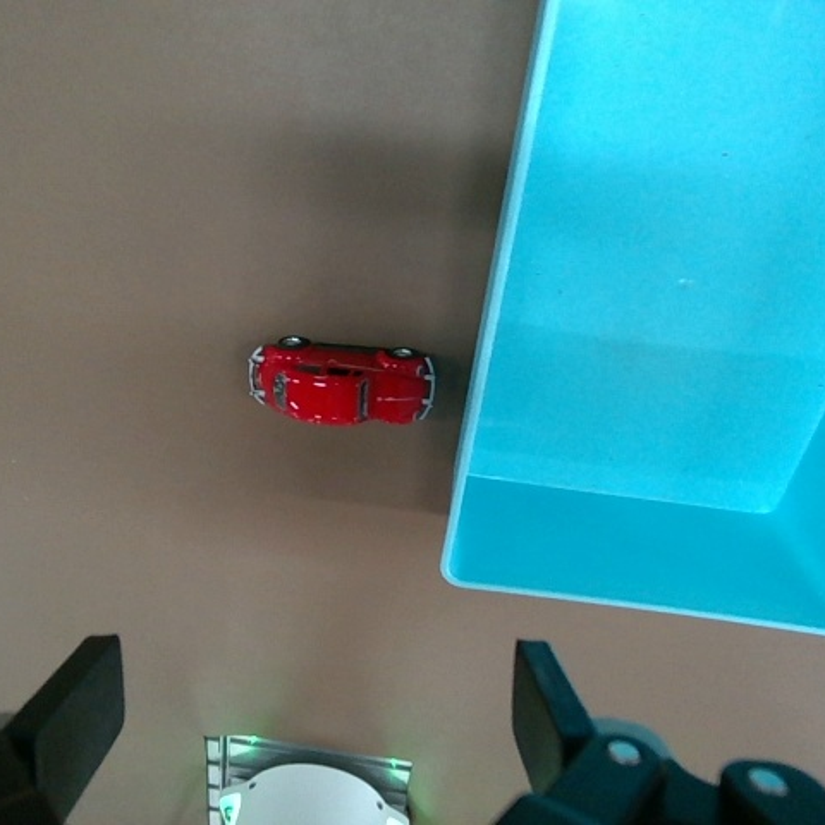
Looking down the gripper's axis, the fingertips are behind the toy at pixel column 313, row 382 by 23 centimetres.
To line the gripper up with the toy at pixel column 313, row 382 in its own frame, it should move 2 centimetres left and 5 centimetres up.
